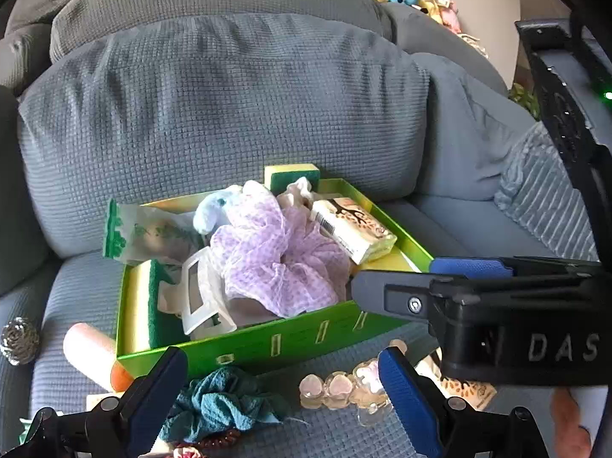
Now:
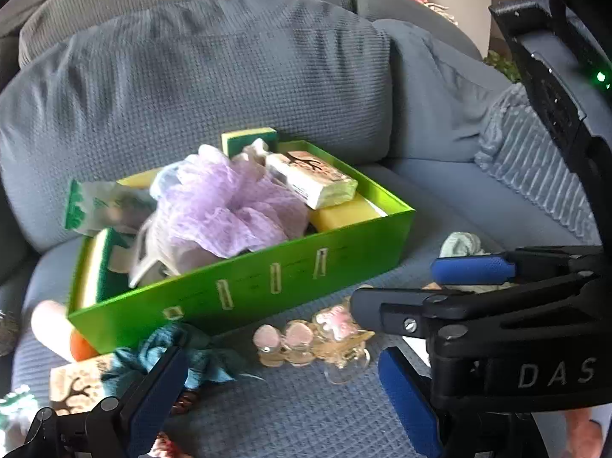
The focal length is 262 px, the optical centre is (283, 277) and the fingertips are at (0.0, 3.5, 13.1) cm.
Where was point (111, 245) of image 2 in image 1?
[157, 281]
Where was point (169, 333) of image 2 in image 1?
[221, 378]
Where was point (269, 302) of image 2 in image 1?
[312, 349]
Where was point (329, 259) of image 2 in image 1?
[369, 315]
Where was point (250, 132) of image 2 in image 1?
[294, 168]
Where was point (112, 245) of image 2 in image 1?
[158, 281]
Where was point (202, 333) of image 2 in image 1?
[250, 376]
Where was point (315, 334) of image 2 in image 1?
[354, 385]
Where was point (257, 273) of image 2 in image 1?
[307, 328]
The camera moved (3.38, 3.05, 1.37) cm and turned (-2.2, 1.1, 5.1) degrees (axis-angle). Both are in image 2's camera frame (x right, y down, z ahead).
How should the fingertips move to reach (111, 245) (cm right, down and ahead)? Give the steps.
Same point in image 1: (157, 281)
Lens distortion: too large to triangulate
Estimated depth ~ 17.7 cm
Right of the camera ~ -13.8 cm
Down from the camera ~ -2.5 cm
Offset = (right, down, depth) - fingertips = (-13.8, -2.5, 17.7) - (0.0, 3.5, 13.1) = (-13.8, -6.0, 4.6) cm
Between the fingers? no
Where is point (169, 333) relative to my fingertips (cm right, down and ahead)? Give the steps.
Same point in image 1: (221, 378)
Lens distortion: too large to triangulate
Estimated depth ~ 15.3 cm
Right of the camera ~ -7.3 cm
Down from the camera ~ 3.6 cm
Offset = (right, down, depth) - fingertips = (-7.3, 3.6, 15.3) - (0.0, 3.5, 13.1) = (-7.3, 0.1, 2.2) cm
Between the fingers? no
